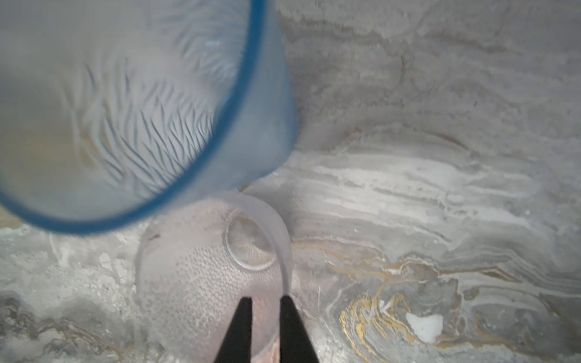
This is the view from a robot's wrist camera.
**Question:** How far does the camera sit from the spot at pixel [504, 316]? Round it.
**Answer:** About 17 cm.

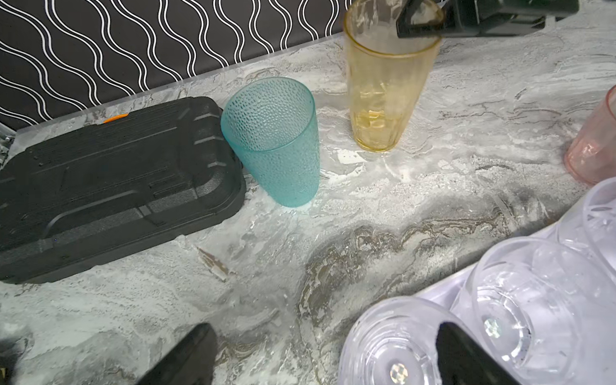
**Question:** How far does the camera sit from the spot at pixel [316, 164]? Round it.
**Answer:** About 27 cm.

